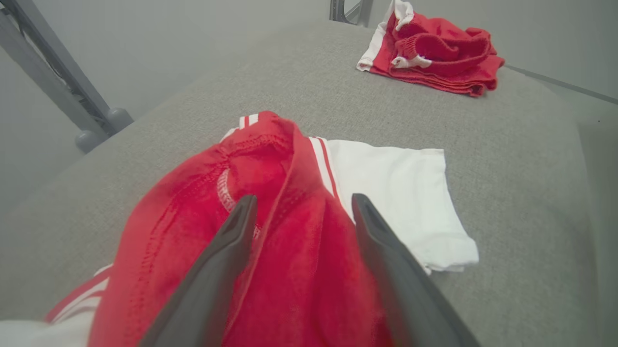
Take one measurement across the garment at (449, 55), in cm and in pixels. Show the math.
True span ≈ 18.5 cm
Edges: (374, 33), (497, 70)
Span in the image = √((497 − 374)² + (70 − 33)²) = 128 px
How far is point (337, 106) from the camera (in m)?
0.272
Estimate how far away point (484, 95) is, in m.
0.296
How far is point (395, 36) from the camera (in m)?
0.336
